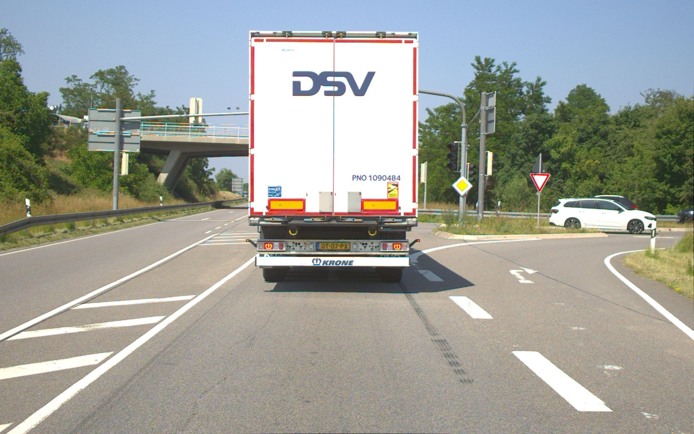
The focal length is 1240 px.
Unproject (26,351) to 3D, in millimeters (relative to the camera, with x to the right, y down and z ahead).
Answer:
(-2998, 1299, 11677)

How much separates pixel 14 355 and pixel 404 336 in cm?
420

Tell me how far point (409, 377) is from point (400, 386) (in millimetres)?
326

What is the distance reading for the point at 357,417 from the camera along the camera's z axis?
850 centimetres

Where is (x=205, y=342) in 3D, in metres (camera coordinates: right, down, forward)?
(-1.41, 1.30, 12.49)

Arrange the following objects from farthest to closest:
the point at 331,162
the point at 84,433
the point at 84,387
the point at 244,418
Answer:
the point at 331,162 > the point at 84,387 > the point at 244,418 > the point at 84,433

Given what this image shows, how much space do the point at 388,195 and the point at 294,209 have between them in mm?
1486

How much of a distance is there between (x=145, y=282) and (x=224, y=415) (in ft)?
41.1

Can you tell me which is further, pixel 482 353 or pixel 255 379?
pixel 482 353

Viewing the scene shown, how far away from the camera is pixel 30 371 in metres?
10.4

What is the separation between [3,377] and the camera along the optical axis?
10.1 meters

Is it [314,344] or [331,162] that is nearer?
[314,344]

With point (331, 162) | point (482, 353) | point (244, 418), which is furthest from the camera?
point (331, 162)

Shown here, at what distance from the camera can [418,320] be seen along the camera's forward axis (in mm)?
15057

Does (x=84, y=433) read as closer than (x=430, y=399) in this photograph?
Yes

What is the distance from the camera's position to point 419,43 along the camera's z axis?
60.8 ft

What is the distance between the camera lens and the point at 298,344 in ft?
40.8

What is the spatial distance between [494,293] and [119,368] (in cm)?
972

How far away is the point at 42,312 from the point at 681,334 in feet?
25.3

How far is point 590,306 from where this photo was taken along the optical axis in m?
17.4

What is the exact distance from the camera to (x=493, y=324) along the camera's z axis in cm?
1465

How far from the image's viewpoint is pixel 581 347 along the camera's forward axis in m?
12.6

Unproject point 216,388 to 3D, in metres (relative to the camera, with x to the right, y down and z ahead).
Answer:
(-1.01, 1.38, 9.76)
